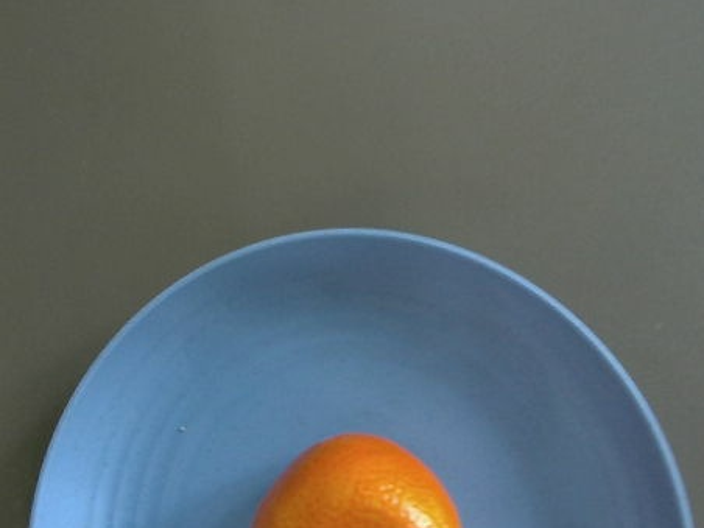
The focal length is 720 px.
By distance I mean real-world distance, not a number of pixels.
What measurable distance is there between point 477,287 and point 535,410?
5.0cm

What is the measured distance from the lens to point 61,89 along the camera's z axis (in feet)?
0.994

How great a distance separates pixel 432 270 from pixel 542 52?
0.106 metres

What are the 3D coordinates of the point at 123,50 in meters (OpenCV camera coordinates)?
(-0.099, -0.093, 0.303)

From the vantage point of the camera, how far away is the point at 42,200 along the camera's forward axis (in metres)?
0.298

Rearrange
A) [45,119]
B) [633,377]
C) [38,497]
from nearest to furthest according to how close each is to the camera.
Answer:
[38,497] < [633,377] < [45,119]

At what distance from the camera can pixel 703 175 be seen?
288 mm

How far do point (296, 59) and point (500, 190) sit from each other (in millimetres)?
101

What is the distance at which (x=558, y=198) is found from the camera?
289 millimetres

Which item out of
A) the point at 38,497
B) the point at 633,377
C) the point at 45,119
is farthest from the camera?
the point at 45,119

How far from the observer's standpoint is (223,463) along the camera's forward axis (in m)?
0.278

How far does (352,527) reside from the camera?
8.96 inches

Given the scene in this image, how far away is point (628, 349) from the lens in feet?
0.925

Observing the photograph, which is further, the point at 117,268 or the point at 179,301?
the point at 117,268

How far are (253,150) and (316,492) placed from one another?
0.139 metres

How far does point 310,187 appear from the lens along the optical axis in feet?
0.963

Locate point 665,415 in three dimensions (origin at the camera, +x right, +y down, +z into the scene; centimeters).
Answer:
(11.6, 5.6, 27.9)

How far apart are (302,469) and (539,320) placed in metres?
0.097

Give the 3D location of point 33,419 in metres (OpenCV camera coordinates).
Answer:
(-0.129, 0.063, 0.288)

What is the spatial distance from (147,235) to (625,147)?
0.642 feet

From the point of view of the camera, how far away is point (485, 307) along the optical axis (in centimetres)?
26.7

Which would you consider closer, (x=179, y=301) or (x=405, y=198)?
(x=179, y=301)

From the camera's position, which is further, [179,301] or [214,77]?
[214,77]
